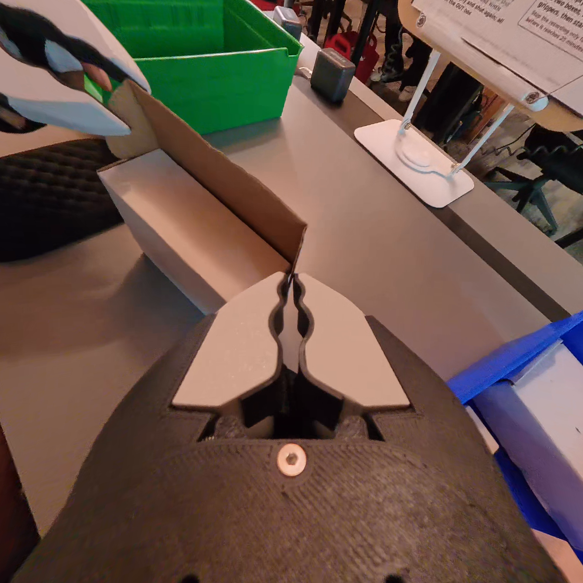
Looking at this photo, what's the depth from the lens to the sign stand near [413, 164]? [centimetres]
46.1 centimetres.
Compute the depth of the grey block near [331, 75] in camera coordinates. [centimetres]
48.1 centimetres.
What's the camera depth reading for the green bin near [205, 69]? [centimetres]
30.1 centimetres.
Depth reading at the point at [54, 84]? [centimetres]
14.0 centimetres.
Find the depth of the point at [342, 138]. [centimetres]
46.3 centimetres.
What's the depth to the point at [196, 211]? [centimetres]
17.6 centimetres.
